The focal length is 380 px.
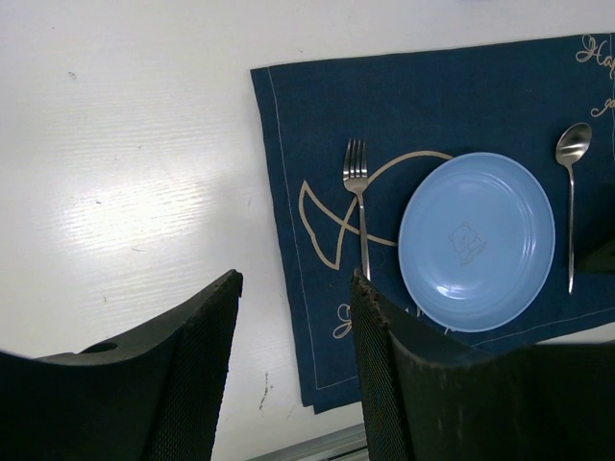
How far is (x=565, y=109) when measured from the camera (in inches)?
17.80

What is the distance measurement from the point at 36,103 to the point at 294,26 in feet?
0.82

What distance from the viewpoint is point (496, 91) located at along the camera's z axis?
0.43 metres

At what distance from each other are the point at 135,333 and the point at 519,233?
1.519ft

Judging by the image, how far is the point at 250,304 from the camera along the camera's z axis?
1.274 ft

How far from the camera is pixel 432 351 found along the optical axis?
0.07 metres

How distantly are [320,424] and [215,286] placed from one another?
1.174 ft

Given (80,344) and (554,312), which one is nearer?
(80,344)

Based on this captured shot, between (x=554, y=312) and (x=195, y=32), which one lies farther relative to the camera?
(x=554, y=312)

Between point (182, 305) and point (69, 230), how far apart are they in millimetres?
301

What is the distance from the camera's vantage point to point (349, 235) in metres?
0.41

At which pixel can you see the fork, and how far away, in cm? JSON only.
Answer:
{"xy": [357, 192], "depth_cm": 40.0}

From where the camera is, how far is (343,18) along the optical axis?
38.6 cm

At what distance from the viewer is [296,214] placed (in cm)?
38.8

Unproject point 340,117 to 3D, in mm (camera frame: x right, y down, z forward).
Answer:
(34, -120, 389)

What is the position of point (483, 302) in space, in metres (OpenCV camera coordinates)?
(0.207, 0.080, 0.440)

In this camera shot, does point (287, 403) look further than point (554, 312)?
No

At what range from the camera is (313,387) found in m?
0.41
